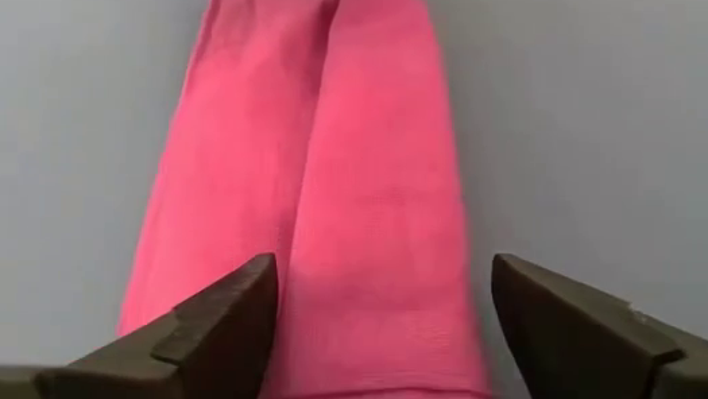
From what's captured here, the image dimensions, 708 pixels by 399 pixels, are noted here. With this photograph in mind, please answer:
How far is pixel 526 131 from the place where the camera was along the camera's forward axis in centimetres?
15.6

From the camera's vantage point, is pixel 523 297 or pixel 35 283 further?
pixel 35 283

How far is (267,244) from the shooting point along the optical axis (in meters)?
0.127

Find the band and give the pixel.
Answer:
(355, 201)

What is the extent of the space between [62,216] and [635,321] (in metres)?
0.190

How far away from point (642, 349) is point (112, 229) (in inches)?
6.56

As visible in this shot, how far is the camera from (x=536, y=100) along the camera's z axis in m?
0.163

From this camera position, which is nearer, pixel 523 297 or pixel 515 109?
pixel 523 297

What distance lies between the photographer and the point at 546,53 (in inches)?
6.96

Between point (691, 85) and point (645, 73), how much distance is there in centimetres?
1.5

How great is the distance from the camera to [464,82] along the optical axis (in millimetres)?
175

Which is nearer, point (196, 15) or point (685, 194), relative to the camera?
point (685, 194)

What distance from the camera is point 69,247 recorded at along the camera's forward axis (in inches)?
6.33

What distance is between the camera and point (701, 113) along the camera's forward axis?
5.81 inches

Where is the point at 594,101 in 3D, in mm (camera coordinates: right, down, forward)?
(86, -35, 158)

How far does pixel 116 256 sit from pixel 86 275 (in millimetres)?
12

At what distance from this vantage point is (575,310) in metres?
0.075

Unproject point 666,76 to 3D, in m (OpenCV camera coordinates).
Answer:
(0.113, -0.045, 0.159)
